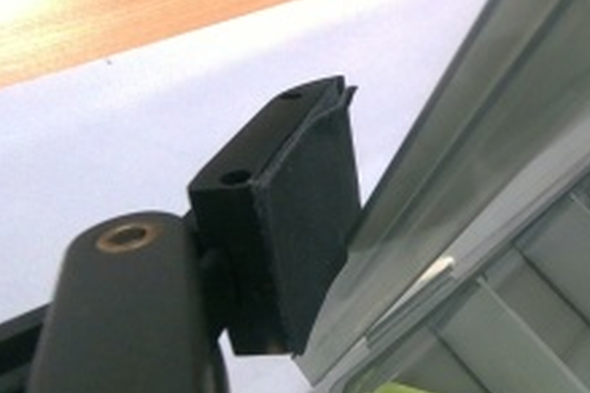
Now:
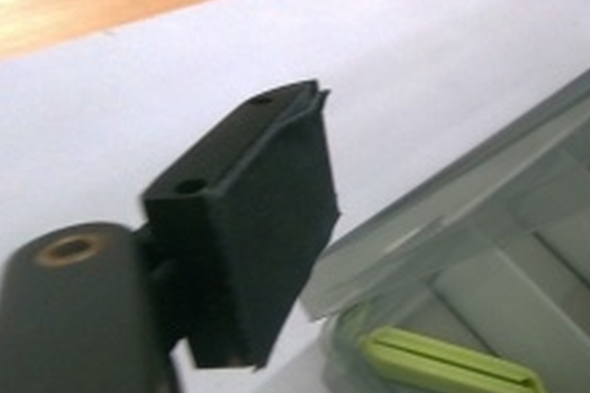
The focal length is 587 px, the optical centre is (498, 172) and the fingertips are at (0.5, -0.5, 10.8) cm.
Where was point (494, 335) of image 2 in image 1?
[499, 387]
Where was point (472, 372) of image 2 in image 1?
out of view
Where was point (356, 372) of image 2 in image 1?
out of view
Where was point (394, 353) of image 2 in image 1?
out of view
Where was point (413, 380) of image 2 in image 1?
out of view
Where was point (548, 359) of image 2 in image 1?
out of view
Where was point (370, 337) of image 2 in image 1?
out of view
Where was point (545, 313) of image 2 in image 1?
[548, 366]
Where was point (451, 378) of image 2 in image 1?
out of view
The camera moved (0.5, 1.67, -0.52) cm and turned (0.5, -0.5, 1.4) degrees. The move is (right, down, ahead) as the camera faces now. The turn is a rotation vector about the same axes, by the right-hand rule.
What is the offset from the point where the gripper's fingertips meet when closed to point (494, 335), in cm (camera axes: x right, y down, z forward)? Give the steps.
In image 1: (499, 387)
Lens distortion: small
With the camera's turn undone = (499, 387) rotated by (-0.5, 0.5, -1.4) degrees = (509, 393)
Shift in y = 393 - 335 = 58 px
Pixels from centre = 393 - 172 = 221 px
Depth = (focal length · move down - pixels from centre · move ahead) / shift = (587 · 1.67 - 221 · (-0.52)) / 58 = (980.29 - (-114.92)) / 58 = 1095.21 / 58 = 18.9 cm
Right of the camera = (x - centre x) · depth / focal length = (494 - 498) · 18.9 / 587 = -0.1 cm
Down from the camera = (y - centre y) · depth / focal length = (335 - 172) · 18.9 / 587 = 5.2 cm
Offset = (right, down, depth) - fingertips = (-0.1, 5.2, 18.9) - (0.5, -0.5, 10.8) = (-0.6, 5.7, 8.1) cm
Between the fingers? no
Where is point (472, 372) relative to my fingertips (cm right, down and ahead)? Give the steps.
In image 1: out of view, so can't triangulate
Depth by eye ≈ 17.4 cm
Right of the camera = (x - centre x) · depth / focal length = (472 - 498) · 17.4 / 587 = -0.8 cm
Down from the camera = (y - centre y) · depth / focal length = (372 - 172) · 17.4 / 587 = 5.9 cm
Offset = (right, down, depth) - fingertips = (-0.8, 5.9, 17.4) - (0.5, -0.5, 10.8) = (-1.3, 6.4, 6.6) cm
Between the fingers? no
